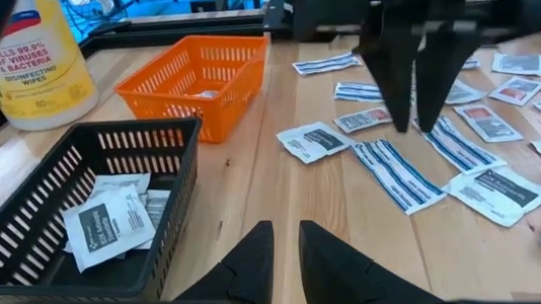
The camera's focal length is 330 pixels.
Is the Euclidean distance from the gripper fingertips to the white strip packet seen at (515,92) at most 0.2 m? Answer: No.
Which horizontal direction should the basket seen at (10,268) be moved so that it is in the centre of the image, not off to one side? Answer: right
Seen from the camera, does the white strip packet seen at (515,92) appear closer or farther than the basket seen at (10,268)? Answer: farther
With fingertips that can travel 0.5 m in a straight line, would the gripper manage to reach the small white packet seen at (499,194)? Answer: Yes.
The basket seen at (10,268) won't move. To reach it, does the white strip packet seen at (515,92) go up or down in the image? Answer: down
